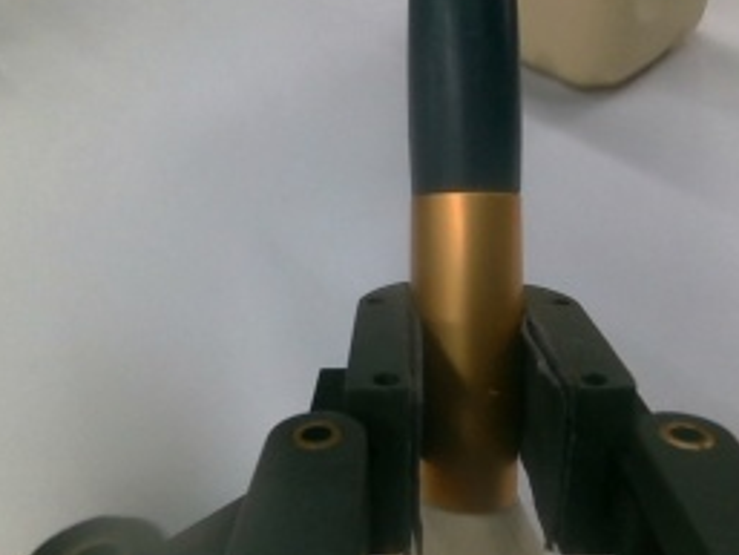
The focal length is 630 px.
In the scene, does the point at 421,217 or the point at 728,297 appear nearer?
the point at 421,217

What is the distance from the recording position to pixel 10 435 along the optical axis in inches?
7.69

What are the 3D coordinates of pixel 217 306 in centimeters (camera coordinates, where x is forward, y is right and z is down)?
(21.6, -5.1, 1.0)

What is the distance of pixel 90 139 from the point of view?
0.966 ft

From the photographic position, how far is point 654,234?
20.6 cm

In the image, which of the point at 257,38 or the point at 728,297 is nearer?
the point at 728,297

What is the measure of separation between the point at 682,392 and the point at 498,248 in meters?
0.123

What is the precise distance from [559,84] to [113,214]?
193mm

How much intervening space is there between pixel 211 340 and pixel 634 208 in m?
0.151

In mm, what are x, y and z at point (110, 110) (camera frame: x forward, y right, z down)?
(308, -123, -79)

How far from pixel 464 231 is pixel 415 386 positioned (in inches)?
0.79

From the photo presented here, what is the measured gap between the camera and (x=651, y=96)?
25.4cm

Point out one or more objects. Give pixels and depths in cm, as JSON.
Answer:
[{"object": "makeup brush", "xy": [464, 242], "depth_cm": 7.5}]

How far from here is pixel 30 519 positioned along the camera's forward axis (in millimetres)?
176

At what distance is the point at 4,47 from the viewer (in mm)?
369

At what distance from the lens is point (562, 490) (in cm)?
6.8

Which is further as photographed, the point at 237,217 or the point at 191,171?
the point at 191,171

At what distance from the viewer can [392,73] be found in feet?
0.959
